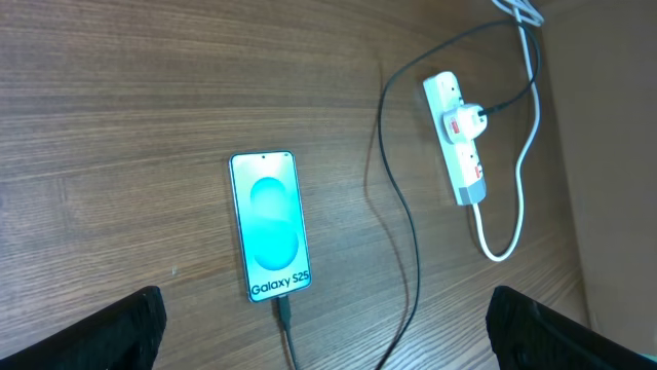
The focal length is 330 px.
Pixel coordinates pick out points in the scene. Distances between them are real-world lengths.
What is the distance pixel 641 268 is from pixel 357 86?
72.3cm

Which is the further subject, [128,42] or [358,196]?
[358,196]

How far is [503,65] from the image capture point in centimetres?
65.0

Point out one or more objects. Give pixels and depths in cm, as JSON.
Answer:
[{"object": "socket", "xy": [464, 157], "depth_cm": 50.4}]

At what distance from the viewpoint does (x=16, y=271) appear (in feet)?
0.764

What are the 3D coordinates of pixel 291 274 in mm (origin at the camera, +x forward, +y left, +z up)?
(340, 39, -91)

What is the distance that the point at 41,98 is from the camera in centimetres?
25.0

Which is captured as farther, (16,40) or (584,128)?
(584,128)

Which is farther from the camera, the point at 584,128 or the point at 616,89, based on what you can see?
the point at 584,128

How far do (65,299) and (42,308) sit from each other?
13mm

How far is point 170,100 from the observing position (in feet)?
0.990

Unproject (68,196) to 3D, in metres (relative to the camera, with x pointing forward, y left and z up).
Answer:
(0.253, 0.200, -0.008)

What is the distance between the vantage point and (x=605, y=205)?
71.6cm

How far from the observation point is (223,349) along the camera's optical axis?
305 mm

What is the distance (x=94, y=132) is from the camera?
266mm

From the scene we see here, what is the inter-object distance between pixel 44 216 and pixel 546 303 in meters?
0.793

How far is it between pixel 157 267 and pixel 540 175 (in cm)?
72.4

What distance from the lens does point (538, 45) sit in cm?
75.0
